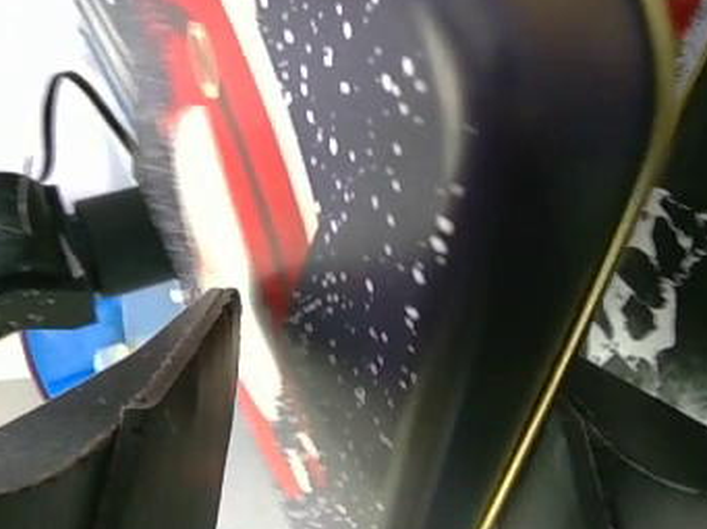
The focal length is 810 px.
* **the surface at (558, 507) distance to camera (centimetres):** 8.8
* **point-to-point distance the surface at (200, 490)–the surface at (314, 28) (centimetres):** 6.5
* **the surface at (533, 474) depth from viewpoint (centimetres):** 10.2
* **the surface at (86, 11) depth value (centimetres):** 67.2
* **camera distance the surface at (200, 490) minus the surface at (34, 442) (centimetres):** 3.6
* **estimated depth of the surface at (314, 28) (centimetres):** 9.8
* **the surface at (324, 362) depth (from camera) (centimetres):** 12.7
